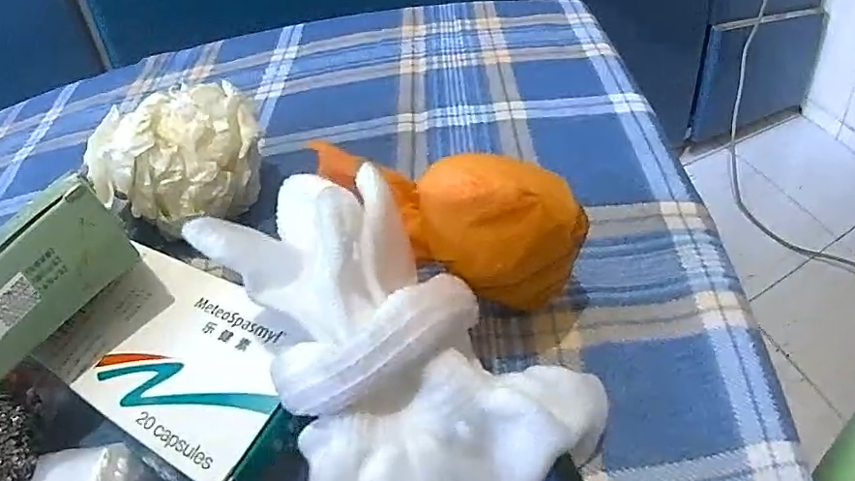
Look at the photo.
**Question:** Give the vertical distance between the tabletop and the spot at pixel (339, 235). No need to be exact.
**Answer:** about 5cm

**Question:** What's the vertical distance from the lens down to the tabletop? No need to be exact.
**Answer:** about 13cm

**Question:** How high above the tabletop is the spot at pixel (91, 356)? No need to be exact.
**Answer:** about 2cm

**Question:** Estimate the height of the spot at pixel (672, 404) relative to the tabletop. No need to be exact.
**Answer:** about 0cm

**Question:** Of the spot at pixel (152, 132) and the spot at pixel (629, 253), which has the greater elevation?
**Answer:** the spot at pixel (152, 132)

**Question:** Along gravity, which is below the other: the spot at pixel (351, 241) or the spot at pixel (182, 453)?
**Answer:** the spot at pixel (182, 453)

